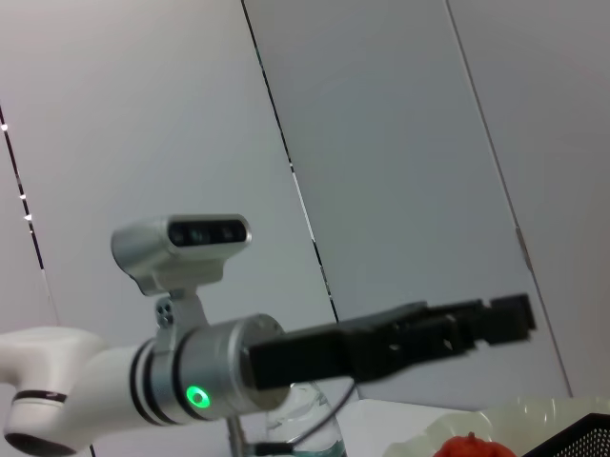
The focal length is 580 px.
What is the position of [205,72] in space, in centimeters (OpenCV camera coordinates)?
(-17.2, -25.5, 94.1)

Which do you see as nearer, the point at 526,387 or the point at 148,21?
the point at 526,387

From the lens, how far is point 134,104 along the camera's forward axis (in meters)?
0.882

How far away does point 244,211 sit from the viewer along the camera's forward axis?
92.5 cm

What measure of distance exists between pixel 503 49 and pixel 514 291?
0.259 m

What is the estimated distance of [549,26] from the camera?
54.1 centimetres

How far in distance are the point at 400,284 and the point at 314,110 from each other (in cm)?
29.7

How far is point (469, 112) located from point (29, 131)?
592 mm

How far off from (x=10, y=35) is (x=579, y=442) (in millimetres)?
860

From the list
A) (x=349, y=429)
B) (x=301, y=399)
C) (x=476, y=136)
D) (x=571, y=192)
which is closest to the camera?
(x=301, y=399)

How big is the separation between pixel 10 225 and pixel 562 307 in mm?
690

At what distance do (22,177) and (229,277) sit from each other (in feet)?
1.050

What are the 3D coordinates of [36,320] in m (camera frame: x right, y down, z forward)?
(-0.364, 0.121, 0.773)

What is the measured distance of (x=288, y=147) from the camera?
0.969 metres

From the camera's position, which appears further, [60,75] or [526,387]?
[60,75]

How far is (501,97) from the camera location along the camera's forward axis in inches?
23.64

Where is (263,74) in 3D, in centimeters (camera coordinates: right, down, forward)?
(-8.1, -26.4, 98.5)

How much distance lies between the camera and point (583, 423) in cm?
32.7

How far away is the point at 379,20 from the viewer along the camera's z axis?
0.725m

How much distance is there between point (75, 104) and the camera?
845 mm

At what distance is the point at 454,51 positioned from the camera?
2.095ft

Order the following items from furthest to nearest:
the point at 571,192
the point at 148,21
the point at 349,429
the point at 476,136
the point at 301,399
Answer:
the point at 148,21 > the point at 349,429 > the point at 476,136 > the point at 571,192 > the point at 301,399

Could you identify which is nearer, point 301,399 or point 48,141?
point 301,399
